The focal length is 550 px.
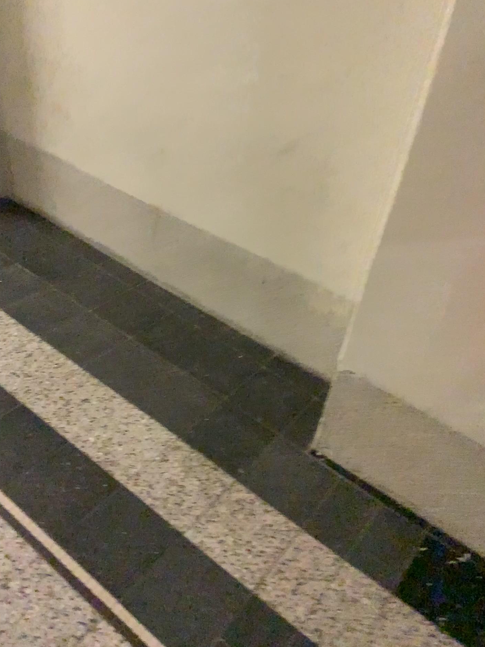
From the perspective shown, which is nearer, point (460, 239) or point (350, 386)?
point (460, 239)

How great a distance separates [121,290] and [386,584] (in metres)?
1.29

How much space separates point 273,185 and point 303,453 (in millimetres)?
756

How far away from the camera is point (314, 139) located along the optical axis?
1.41 m

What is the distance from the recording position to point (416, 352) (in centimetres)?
119

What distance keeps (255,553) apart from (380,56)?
116 centimetres

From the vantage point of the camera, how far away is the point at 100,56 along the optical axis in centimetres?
175

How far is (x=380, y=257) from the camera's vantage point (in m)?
1.14

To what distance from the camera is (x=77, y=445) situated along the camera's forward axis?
56.5 inches

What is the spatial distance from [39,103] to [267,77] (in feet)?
3.49

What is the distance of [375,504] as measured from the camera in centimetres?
141

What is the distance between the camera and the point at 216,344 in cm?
183

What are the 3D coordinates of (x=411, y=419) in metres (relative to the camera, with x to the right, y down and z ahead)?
(0.39, 0.22, 1.27)

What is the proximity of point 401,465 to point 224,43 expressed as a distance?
1190 mm

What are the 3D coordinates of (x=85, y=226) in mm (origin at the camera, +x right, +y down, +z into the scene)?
(-631, -389, 2187)

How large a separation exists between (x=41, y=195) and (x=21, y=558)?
1570 mm

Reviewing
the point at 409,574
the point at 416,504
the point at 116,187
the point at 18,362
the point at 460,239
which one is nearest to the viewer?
the point at 460,239

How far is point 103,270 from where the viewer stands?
82.3 inches

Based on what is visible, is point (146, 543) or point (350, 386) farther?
point (350, 386)

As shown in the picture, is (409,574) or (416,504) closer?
(409,574)

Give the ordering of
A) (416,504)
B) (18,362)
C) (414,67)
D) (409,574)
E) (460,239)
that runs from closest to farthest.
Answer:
(460,239)
(414,67)
(409,574)
(416,504)
(18,362)

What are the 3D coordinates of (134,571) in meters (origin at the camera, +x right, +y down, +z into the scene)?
(-0.23, 0.54, 1.19)

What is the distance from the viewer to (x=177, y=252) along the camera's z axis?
6.27 ft
